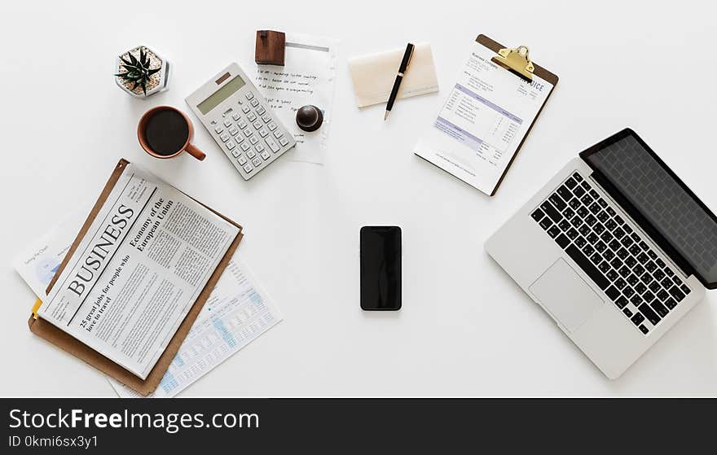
What would a ruler say the beige notepad at (384, 75) is, lengthwise?
A. 14 centimetres B. 3 centimetres C. 5 centimetres D. 9 centimetres
-> A
Let me know the length of the laptop keyboard at (610, 252).
A. 13 centimetres B. 27 centimetres
-> B
would the wooden clipboard at (96, 356) be more than 40 centimetres across
A. No B. Yes
-> A
Is the white calculator at (240, 121)'s width under 20 centimetres?
A. No B. Yes
-> B
Which object is longer along its longest side, the handwritten note paper at (302, 90) or the white calculator at (240, 121)?
A. the white calculator B. the handwritten note paper
-> B
